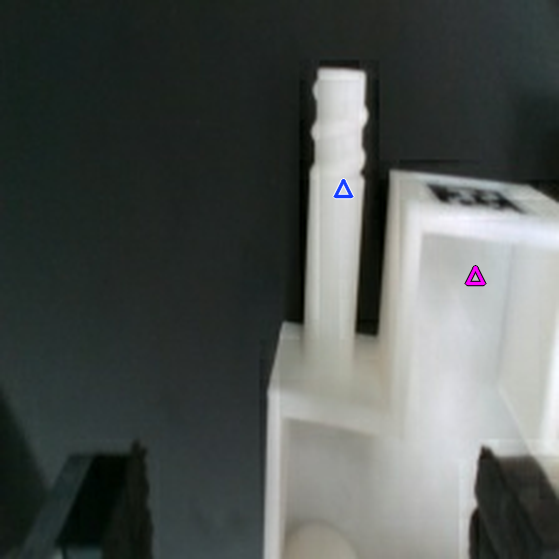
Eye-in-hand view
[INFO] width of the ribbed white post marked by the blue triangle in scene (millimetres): 13
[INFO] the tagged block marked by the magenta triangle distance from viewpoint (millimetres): 120
